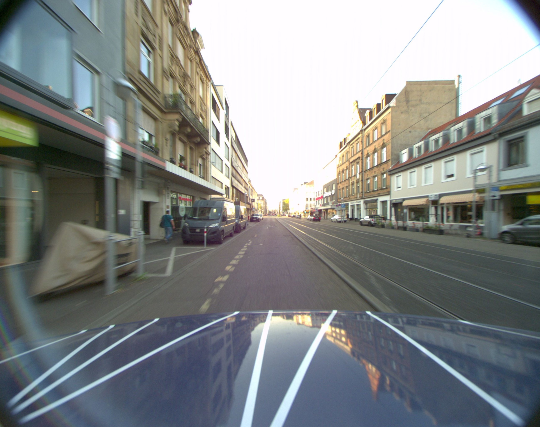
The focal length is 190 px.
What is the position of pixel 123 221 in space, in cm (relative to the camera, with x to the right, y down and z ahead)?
(-640, 27, 822)

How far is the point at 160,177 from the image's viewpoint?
33.3 feet

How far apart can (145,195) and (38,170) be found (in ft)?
16.5

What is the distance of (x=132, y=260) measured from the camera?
4638 mm

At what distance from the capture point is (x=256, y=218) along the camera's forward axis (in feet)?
128

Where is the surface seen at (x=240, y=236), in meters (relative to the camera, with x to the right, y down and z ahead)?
(-2.31, 1.62, 14.54)

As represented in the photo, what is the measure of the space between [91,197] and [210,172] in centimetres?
1305

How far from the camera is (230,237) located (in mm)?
13471

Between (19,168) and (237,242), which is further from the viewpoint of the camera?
(237,242)

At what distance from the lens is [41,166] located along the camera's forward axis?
5.42 meters

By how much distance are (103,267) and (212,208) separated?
281 inches

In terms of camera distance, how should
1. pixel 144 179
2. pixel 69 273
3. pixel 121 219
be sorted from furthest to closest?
1. pixel 144 179
2. pixel 121 219
3. pixel 69 273

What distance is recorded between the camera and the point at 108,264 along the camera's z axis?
368 cm

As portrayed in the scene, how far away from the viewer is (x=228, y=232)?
469 inches

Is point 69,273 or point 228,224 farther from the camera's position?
point 228,224

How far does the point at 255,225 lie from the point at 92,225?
67.6 ft

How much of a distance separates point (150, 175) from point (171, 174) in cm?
118

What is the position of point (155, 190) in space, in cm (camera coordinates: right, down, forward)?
(-682, -148, 1117)

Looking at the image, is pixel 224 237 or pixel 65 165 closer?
pixel 65 165

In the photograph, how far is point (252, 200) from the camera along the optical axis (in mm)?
63911

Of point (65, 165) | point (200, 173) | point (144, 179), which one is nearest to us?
point (65, 165)

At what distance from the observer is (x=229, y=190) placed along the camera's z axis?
3090 cm

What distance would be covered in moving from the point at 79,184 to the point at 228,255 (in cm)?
712
